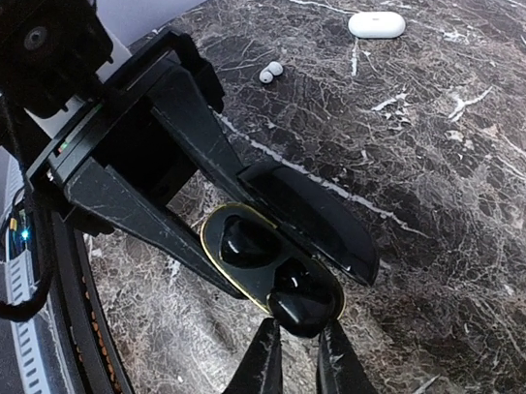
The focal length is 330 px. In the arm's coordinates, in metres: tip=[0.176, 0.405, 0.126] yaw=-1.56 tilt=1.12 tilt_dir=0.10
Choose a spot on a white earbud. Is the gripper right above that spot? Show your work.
White earbud: at (273, 70)
Where the gripper would land: (332, 357)
Error right in the picture: about -0.046 m
Error up in the picture: about 0.277 m
Picture right, in the arm's axes = (cos(yaw), sin(yaw)) = (cos(-1.56), sin(-1.56)) = (0.011, -1.000)
Picture up, in the arm's axes = (-sin(yaw), cos(yaw)) = (1.000, 0.011)
Move = error right * picture right + error up * picture up = -0.046 * (0.011, -1.000) + 0.277 * (1.000, 0.011) = (0.276, 0.049) m
Target = tip + move = (0.176, 0.405) + (0.276, 0.049) = (0.452, 0.454) m
Distance to move = sqrt(0.276^2 + 0.049^2) = 0.280 m
Lined up (within 0.02 m)? 0.280 >= 0.02, so no
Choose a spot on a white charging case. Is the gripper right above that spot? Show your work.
White charging case: at (368, 25)
Where the gripper would land: (332, 357)
Error right in the picture: about 0.066 m
Error up in the picture: about 0.326 m
Picture right, in the arm's axes = (cos(yaw), sin(yaw)) = (cos(-1.56), sin(-1.56)) = (0.011, -1.000)
Picture up, in the arm's axes = (-sin(yaw), cos(yaw)) = (1.000, 0.011)
Move = error right * picture right + error up * picture up = 0.066 * (0.011, -1.000) + 0.326 * (1.000, 0.011) = (0.327, -0.062) m
Target = tip + move = (0.176, 0.405) + (0.327, -0.062) = (0.503, 0.343) m
Distance to move = sqrt(0.327^2 + (-0.062)^2) = 0.333 m
Lined up (within 0.02 m)? 0.333 >= 0.02, so no
